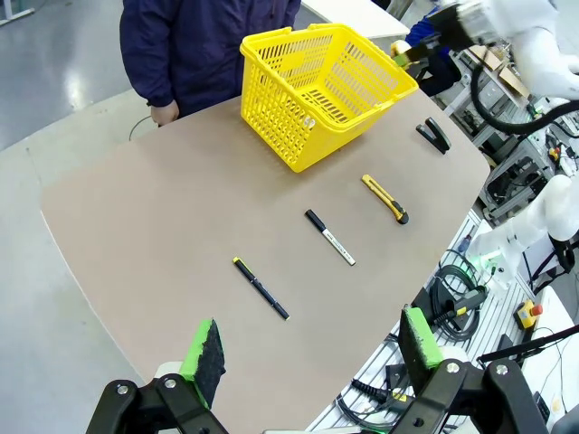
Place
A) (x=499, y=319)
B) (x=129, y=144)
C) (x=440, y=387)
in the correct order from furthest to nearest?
(x=499, y=319) → (x=129, y=144) → (x=440, y=387)

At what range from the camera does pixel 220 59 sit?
69.4cm

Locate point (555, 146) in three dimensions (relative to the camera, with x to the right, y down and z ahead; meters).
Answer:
(2.119, -0.579, 1.921)

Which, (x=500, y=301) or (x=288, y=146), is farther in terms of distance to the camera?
(x=500, y=301)

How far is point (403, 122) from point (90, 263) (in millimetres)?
880

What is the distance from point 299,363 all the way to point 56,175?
1.531 meters

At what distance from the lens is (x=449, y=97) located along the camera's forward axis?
9.847ft

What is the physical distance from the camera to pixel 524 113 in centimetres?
198.9

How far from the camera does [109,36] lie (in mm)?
1948

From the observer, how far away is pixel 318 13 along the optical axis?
1.157 m

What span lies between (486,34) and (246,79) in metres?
0.455

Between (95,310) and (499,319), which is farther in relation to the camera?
(499,319)

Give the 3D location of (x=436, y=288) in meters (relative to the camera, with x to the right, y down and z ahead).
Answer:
(0.414, 0.192, 0.837)

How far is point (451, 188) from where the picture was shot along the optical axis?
0.852 metres

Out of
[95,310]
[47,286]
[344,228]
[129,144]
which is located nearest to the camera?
[95,310]

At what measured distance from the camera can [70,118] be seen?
1.525 m

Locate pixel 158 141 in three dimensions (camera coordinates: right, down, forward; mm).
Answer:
(-253, -154, 595)

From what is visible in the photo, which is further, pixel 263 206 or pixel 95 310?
pixel 263 206

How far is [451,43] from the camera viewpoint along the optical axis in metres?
0.492

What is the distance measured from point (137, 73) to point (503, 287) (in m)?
1.241

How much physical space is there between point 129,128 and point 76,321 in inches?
42.01

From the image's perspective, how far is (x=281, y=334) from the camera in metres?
0.512

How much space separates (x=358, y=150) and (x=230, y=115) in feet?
1.047
